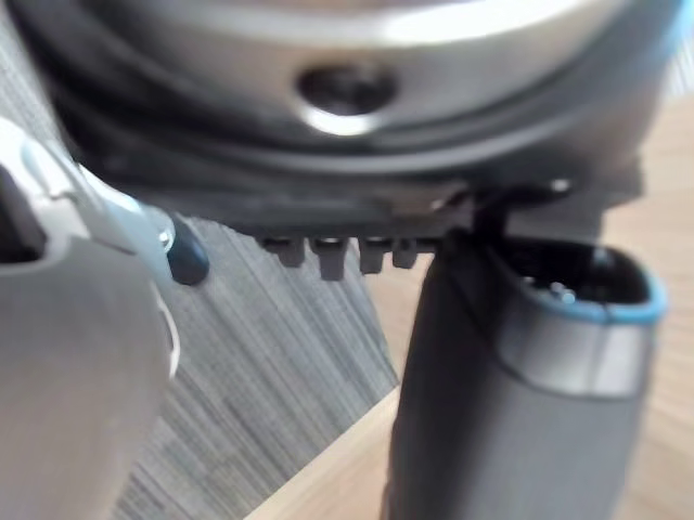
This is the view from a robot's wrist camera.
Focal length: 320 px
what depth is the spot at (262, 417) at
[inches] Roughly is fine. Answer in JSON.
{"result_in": 24}
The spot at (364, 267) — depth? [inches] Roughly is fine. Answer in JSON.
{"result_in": 5}
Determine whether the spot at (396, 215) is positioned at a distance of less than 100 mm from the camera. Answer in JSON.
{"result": true}
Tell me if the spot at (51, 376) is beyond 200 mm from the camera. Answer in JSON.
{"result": false}
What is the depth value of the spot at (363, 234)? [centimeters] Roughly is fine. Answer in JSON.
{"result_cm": 8}
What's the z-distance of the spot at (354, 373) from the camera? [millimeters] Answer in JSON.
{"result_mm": 680}
